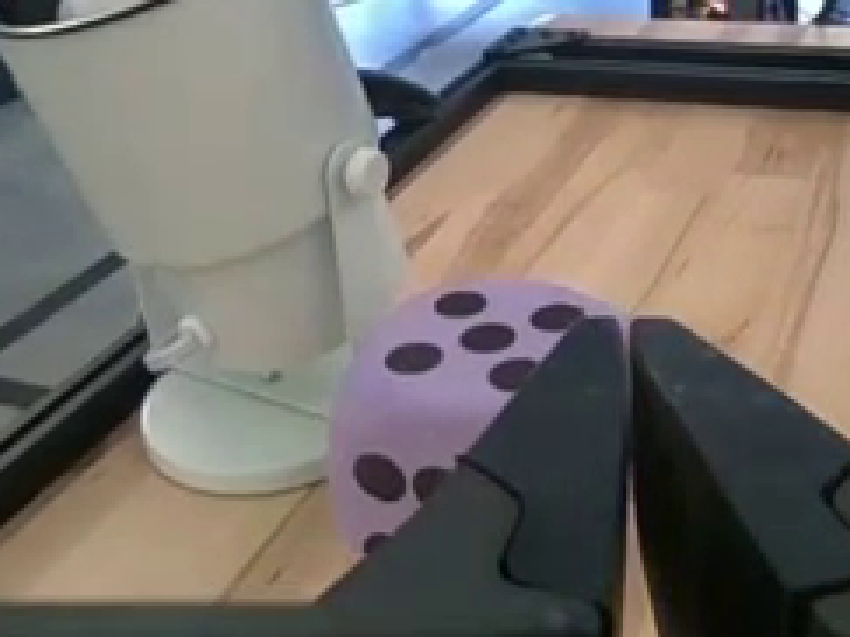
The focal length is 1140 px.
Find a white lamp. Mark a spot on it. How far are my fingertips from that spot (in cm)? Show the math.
Where the fingertips would meet: at (637, 357), depth ≈ 11.0 cm
White lamp: at (215, 148), depth ≈ 34.6 cm
Forward = object depth - fingertip depth = 34.6 - 11.0 = 23.6 cm
Right of the fingertips ≈ -10.7 cm
Down from the fingertips ≈ -2.2 cm
Total distance = sqrt(forward^2 + right^2 + down^2) = sqrt(23.6^2 + (-10.7)^2 + (-2.2)^2) = 26.0 cm
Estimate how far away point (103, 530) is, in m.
0.392
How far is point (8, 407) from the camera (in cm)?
197.2
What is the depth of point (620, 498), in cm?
7.0
